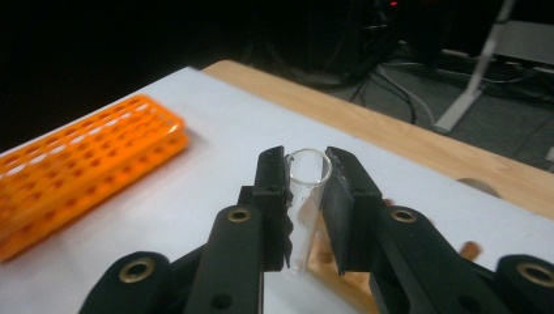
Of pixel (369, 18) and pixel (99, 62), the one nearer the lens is pixel (99, 62).
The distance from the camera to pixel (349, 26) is 1416 millimetres.
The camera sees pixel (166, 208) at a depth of 324 millimetres.
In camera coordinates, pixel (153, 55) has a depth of 1104 millimetres.
